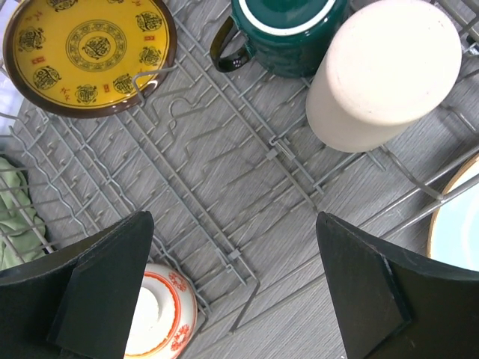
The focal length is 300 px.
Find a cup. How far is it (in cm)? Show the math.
Pixel: (390, 67)
Endpoints: (344, 23), (414, 121)
Apparent span = sqrt((414 - 344)^2 + (121 - 23)^2) = 120 px
True span: about 5.9 cm
Depth = focal length * true span / apparent span = 300 * 5.9 / 120 = 14.8 cm
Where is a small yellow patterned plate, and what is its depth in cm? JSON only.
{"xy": [75, 52], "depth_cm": 26.4}
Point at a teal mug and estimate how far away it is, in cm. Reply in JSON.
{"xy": [288, 33], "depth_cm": 19.4}
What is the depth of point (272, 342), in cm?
33.0
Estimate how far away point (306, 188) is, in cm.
29.7
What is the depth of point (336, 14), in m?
0.190
